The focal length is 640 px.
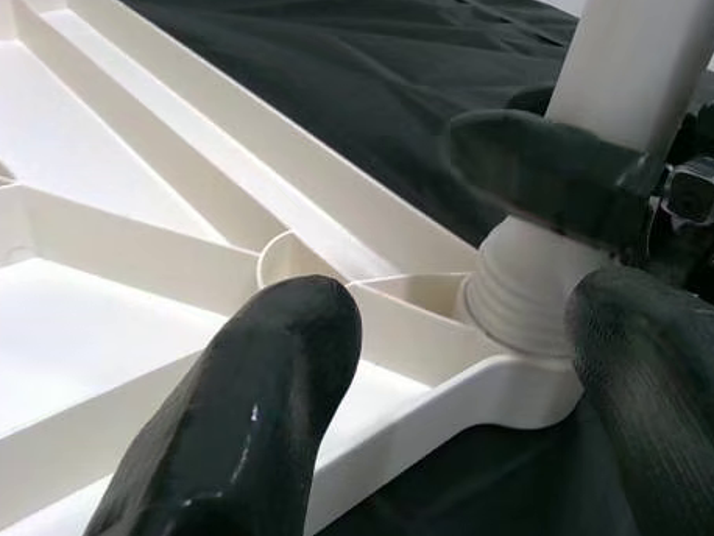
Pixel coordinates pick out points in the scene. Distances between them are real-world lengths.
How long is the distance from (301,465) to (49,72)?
34.5cm

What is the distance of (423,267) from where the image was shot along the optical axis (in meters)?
0.23

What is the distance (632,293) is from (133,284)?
0.17m

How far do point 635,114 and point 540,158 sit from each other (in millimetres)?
25

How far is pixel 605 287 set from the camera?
86mm

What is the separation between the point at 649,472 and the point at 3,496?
0.14 metres

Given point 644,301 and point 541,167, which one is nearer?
point 644,301

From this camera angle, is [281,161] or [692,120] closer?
[692,120]

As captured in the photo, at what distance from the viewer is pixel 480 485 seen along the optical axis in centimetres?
18.3

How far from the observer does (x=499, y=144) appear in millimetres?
154

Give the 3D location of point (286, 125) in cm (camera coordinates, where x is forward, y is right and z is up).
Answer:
(28.8, -3.1, 6.4)

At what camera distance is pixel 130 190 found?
26.6cm

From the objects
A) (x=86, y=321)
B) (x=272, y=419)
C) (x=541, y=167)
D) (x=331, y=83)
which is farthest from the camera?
(x=331, y=83)

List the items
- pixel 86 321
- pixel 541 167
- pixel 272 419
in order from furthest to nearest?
pixel 86 321, pixel 541 167, pixel 272 419

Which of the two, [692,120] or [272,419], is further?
[692,120]

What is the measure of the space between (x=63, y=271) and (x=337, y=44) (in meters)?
0.34

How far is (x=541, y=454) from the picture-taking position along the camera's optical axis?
7.55 inches

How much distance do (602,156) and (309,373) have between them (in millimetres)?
95

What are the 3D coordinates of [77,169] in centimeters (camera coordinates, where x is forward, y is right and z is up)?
(27.4, -11.6, 4.1)

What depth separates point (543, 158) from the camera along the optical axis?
0.15m

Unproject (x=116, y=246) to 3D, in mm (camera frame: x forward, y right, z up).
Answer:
(211, -77, 7)

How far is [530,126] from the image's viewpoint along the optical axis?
0.15m

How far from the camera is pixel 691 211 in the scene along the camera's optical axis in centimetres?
13.2
